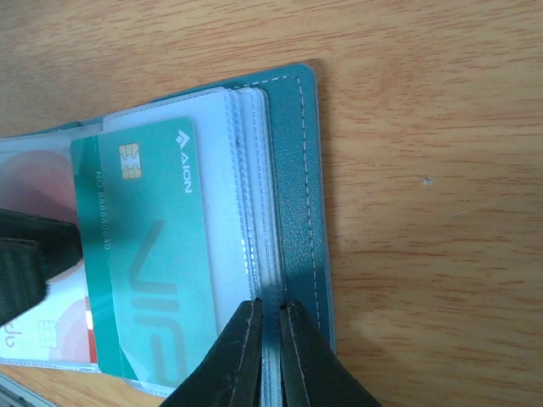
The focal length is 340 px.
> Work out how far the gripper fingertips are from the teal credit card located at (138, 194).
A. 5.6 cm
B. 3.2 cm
A. 5.6 cm
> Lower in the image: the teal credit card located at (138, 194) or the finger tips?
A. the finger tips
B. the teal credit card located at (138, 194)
A. the finger tips
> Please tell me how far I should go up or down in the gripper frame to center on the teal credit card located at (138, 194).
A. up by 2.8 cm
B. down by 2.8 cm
A. up by 2.8 cm
